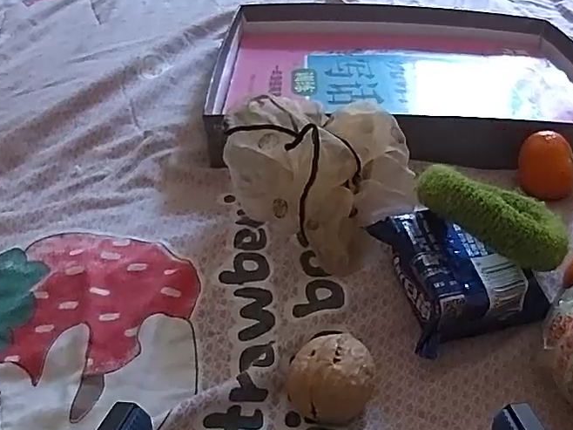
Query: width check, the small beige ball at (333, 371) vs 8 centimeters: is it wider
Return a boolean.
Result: False
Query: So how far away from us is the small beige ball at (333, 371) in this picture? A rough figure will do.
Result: 19 centimeters
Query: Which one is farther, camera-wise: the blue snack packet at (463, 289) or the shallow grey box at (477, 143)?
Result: The shallow grey box
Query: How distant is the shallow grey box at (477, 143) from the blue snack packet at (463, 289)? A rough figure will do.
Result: 13 centimeters
